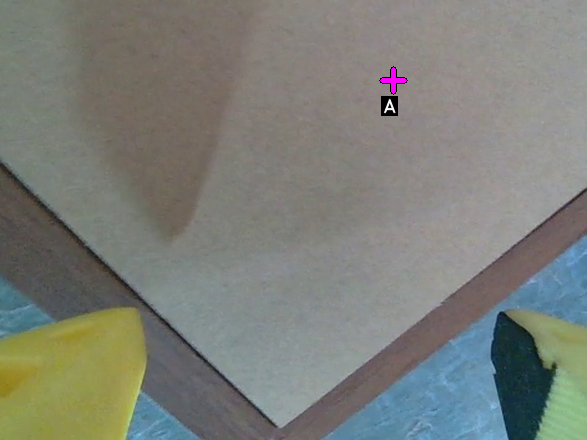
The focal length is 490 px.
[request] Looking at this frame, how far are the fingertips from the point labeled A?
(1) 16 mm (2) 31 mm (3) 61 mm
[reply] 3
